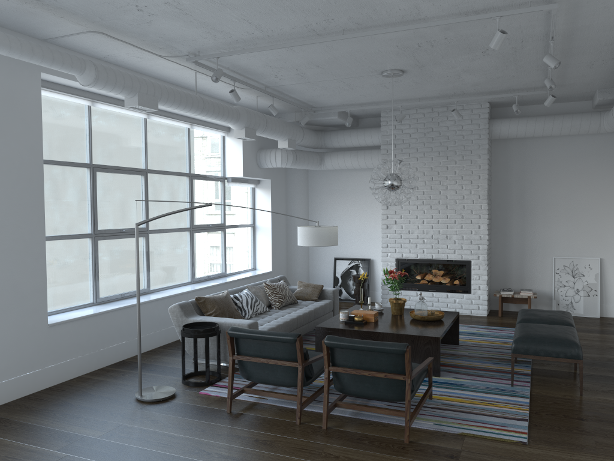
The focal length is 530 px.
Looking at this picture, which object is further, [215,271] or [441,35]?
[215,271]

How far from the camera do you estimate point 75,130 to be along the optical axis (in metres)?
20.6

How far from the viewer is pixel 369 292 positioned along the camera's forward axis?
9259 millimetres

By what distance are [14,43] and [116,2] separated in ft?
2.62

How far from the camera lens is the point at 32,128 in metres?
4.82

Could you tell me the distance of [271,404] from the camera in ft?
14.8

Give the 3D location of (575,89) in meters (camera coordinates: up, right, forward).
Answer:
(1.90, 3.63, 7.17)

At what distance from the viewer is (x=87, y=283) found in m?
20.1

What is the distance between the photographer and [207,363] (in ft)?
16.4

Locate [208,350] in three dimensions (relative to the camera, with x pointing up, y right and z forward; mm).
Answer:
(-1128, -920, 4991)

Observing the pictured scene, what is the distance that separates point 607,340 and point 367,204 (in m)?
4.26

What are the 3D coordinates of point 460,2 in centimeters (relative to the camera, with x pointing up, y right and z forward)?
(175, 118, 409)

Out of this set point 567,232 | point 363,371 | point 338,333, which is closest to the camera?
point 363,371

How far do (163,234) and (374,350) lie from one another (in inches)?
870

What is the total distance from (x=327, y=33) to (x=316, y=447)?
136 inches

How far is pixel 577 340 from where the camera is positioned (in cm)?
479

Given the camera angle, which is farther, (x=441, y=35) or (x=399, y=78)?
(x=399, y=78)

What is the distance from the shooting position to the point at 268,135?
764 centimetres

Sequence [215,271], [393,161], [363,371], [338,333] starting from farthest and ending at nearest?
[215,271]
[393,161]
[338,333]
[363,371]

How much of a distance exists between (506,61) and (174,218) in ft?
70.5

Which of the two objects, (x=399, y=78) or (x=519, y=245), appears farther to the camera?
(x=519, y=245)

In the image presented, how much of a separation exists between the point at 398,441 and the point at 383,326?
193cm

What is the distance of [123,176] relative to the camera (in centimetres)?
2274
